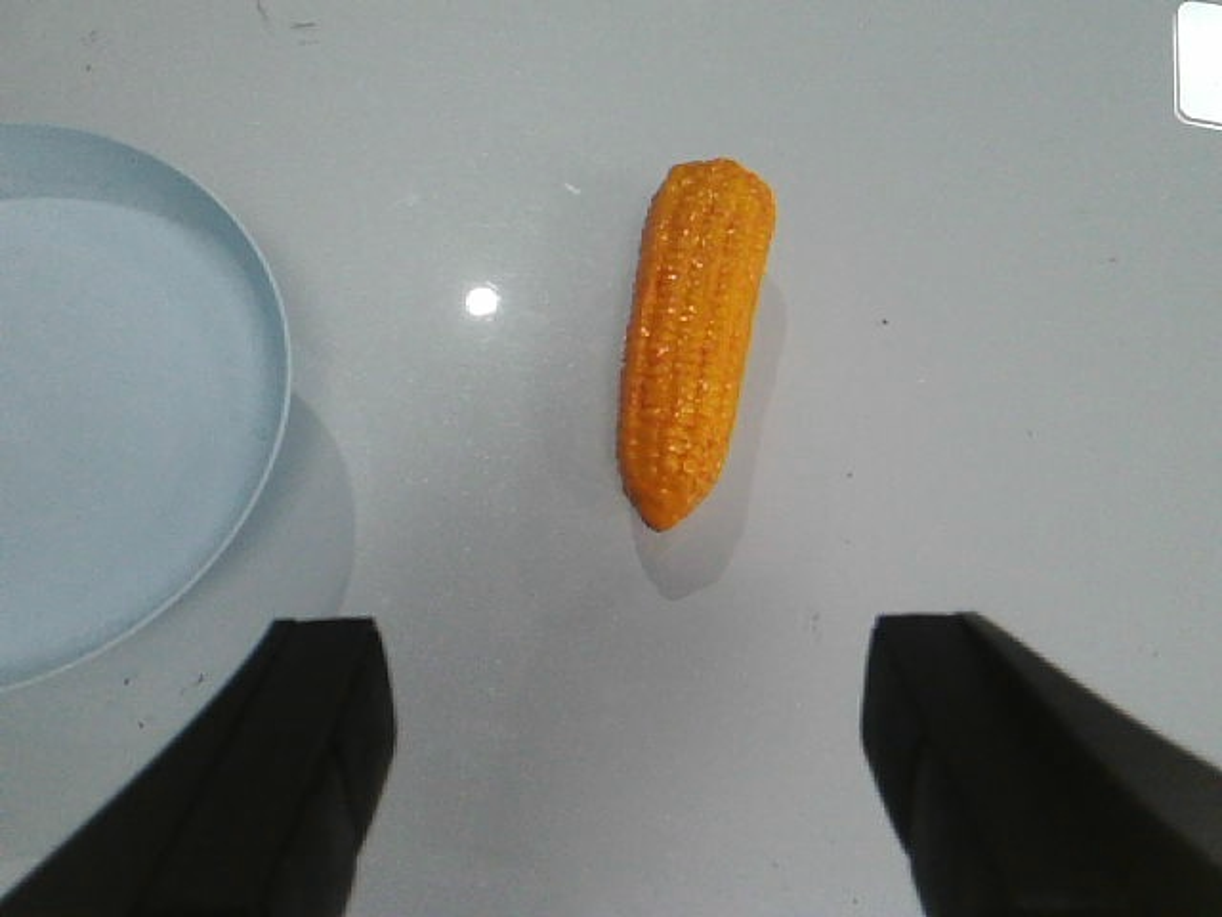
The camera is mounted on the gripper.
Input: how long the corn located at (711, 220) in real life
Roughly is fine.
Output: 13 cm
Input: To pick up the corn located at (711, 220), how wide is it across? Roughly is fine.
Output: 4 cm
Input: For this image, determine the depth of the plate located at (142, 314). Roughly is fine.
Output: 36 cm
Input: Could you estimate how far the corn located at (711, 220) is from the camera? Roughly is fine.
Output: 33 cm
